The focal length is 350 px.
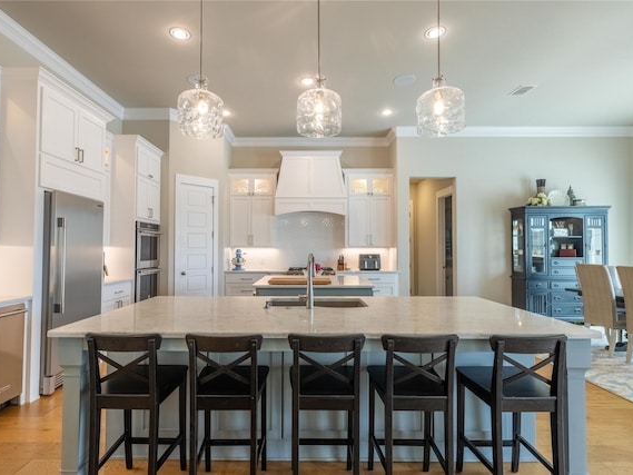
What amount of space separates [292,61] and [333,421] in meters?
3.33

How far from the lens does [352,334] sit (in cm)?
167

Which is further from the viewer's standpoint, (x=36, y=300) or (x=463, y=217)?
(x=463, y=217)

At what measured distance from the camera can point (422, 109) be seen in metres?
2.67

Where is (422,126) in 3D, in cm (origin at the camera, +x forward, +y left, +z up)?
(280, -83, 87)

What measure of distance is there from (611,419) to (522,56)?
132 inches

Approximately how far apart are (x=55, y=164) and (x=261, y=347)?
104 inches

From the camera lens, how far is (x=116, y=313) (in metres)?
2.14

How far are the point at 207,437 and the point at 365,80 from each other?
3852mm

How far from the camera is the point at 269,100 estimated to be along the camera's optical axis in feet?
15.1

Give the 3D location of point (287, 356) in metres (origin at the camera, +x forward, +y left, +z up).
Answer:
(2.11, 0.18, -0.71)

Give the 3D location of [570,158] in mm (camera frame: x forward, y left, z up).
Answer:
(5805, -4080, 1272)

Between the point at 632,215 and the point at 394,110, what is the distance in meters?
4.24

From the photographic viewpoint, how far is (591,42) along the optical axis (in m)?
3.45

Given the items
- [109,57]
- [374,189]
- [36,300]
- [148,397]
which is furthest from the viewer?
[374,189]

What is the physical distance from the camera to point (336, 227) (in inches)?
249

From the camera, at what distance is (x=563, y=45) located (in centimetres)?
347

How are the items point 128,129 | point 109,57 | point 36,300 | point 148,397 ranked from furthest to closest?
point 128,129
point 109,57
point 36,300
point 148,397

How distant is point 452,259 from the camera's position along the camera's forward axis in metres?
5.98

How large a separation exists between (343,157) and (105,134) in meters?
3.76

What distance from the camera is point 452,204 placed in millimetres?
5983

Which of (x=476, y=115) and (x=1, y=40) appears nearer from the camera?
(x=1, y=40)

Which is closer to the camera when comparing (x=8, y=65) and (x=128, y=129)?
(x=8, y=65)
